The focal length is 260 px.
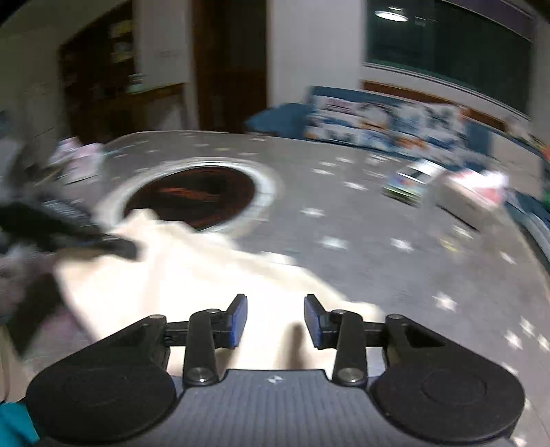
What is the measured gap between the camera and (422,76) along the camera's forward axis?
5.870 feet

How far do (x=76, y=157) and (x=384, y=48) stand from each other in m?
2.816

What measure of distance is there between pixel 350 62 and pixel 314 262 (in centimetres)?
210.8

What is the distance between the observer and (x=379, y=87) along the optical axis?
6.017 feet

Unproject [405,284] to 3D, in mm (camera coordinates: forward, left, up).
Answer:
(233, -132, -48)

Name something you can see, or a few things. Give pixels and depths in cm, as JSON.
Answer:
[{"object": "pink packet", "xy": [79, 160], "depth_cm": 45.4}]

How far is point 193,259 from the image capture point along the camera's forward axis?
0.772 ft

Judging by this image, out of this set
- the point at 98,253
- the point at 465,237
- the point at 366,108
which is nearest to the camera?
the point at 98,253

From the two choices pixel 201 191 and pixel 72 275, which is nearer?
pixel 72 275

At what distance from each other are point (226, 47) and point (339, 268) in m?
2.895

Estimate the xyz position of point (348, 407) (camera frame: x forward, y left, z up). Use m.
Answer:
(0.044, -0.016, -0.036)

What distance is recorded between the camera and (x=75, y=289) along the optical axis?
189 mm

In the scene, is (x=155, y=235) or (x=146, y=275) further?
(x=155, y=235)

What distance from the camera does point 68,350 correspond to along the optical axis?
6.40 inches

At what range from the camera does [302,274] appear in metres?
0.212

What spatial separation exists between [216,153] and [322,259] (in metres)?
0.388

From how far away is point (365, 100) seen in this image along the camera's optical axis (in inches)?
65.78

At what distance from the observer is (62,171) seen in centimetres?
52.1
